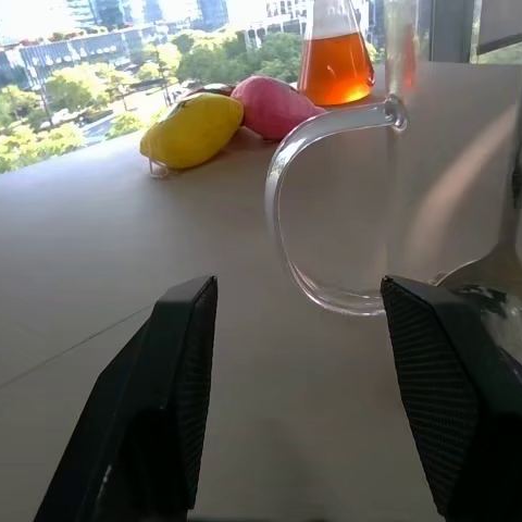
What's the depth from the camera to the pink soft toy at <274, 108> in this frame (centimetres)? Approx. 37.0 centimetres.
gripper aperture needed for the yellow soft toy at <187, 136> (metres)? Approx. 0.050 metres.
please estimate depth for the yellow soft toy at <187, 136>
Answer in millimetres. Approx. 355 millimetres.
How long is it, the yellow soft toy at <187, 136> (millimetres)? Approx. 80 millimetres.
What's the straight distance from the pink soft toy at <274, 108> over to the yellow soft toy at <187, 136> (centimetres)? Approx. 7.8 centimetres.
